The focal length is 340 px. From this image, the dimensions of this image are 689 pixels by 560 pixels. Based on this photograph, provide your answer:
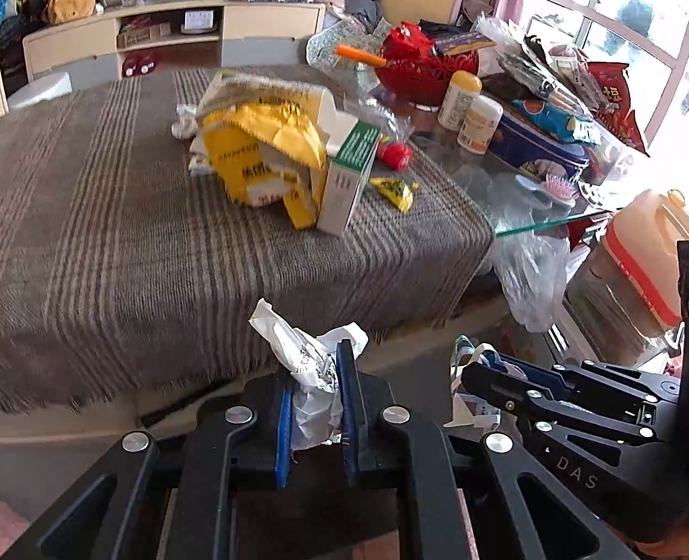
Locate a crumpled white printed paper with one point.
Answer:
(313, 352)

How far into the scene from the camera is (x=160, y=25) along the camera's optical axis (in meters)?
1.08

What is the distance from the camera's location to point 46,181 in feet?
0.81

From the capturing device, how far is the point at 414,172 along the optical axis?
14.76 inches

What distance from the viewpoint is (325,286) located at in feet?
0.87

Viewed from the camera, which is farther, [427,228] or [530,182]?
[530,182]

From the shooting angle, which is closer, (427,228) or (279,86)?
(279,86)

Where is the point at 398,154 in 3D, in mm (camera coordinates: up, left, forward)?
(138, -61, 351)

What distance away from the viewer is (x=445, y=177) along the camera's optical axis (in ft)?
1.22

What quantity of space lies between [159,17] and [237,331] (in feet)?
5.53

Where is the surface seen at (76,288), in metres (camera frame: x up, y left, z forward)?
(-0.009, 0.194, 0.188)

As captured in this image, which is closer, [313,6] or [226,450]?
[226,450]

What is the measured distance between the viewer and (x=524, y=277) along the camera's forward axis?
0.45 meters

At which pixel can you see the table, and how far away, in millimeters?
(44, 220), 216 millimeters

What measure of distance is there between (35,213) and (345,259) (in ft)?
1.01

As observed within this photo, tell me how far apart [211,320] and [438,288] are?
0.24 metres

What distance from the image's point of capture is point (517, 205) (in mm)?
401

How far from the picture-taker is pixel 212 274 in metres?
0.23

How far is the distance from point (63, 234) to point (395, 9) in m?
2.00

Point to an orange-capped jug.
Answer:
(646, 253)

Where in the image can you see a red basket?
[419, 61]
